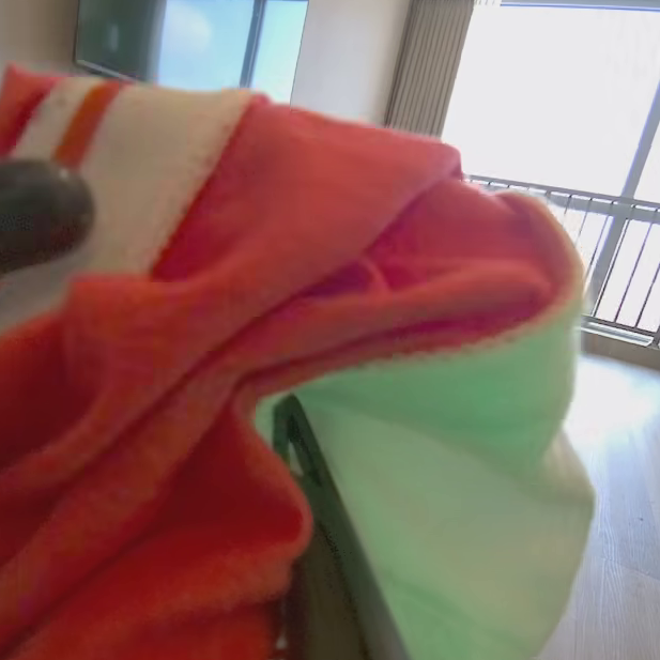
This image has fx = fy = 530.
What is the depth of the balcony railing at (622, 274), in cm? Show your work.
Real size ≈ 73.8 cm
Endpoints: (614, 328), (634, 200)
Apparent size = sqrt((634 - 614)^2 + (328 - 200)^2) = 130 px
Distance = focal length * real size / apparent size = 530 * 73.8 / 130 = 300.9 cm
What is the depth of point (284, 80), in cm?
224.2
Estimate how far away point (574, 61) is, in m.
2.96
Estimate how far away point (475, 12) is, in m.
3.06
